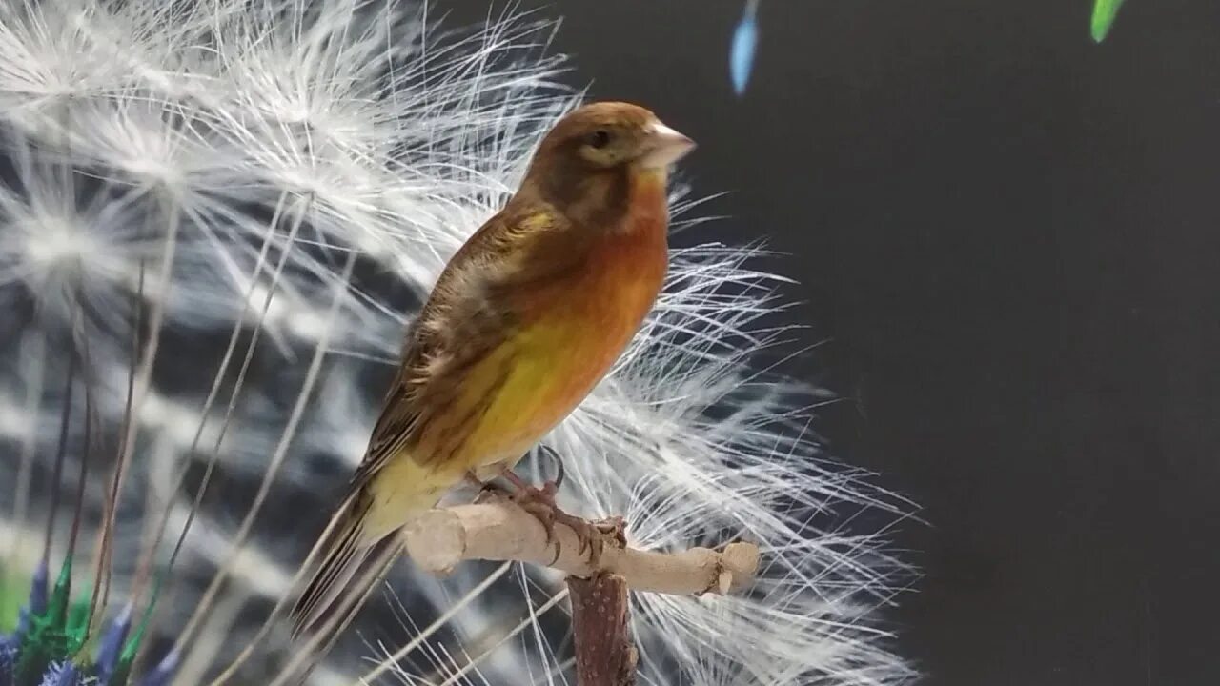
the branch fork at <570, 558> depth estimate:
0.348 meters
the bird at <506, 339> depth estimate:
0.339 meters
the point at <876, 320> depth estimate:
0.412 meters
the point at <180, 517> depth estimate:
0.391 meters
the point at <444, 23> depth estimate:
0.415 meters
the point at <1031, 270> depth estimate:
0.406 meters
